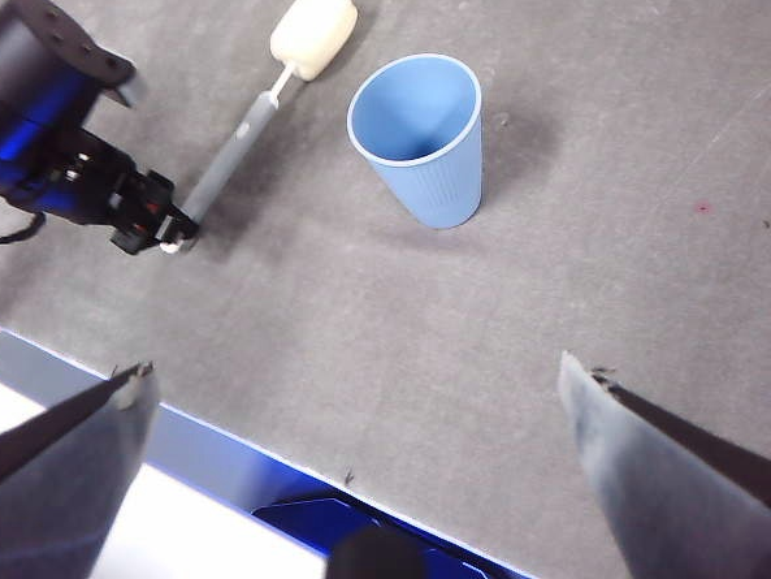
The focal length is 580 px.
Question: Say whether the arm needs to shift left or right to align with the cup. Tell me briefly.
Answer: Easy: right.

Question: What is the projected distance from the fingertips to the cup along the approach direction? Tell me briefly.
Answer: Close to 310 millimetres.

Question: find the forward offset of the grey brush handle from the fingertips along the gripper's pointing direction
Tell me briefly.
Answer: Close to 389 millimetres.

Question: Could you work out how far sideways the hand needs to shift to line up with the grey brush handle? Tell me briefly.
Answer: About 114 millimetres left, I think.

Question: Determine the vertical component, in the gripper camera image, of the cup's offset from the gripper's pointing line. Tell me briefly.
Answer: Looks like 19 millimetres up.

